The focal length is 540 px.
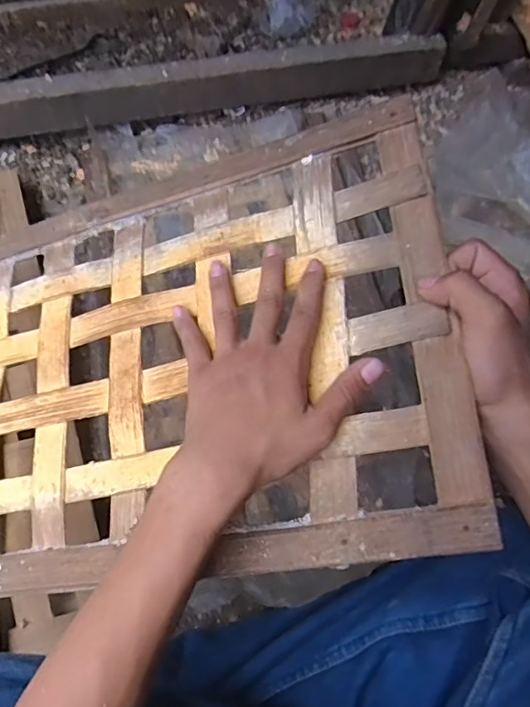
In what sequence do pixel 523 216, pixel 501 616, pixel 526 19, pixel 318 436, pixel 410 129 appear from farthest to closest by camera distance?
pixel 526 19 > pixel 523 216 > pixel 410 129 > pixel 501 616 > pixel 318 436

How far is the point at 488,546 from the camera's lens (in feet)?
1.019

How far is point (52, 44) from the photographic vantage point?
2.562 ft

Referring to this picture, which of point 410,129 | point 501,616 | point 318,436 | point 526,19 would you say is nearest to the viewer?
point 318,436

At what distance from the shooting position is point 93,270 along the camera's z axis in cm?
47.0

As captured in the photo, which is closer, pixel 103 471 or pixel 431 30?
pixel 103 471

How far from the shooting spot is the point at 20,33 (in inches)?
30.28

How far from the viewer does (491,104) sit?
72.3cm

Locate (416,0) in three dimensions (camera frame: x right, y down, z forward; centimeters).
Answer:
(18.6, -43.6, 74.6)

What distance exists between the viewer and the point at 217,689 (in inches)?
16.11

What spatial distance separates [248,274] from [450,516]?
0.223 meters

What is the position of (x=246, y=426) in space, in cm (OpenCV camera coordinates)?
(-1.2, 4.5, 32.9)

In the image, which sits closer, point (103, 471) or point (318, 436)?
point (318, 436)

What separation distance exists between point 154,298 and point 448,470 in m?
0.252

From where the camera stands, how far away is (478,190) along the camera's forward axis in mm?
734

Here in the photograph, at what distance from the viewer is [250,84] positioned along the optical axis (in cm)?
72.2

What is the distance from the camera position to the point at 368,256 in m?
0.397

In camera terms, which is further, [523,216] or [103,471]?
[523,216]

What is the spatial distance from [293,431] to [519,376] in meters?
0.136

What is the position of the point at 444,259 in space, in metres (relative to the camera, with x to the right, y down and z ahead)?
(0.119, -0.061, 0.384)

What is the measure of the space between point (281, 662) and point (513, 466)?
0.232 m

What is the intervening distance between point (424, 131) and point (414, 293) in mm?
520

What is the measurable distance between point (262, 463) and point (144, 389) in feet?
0.431
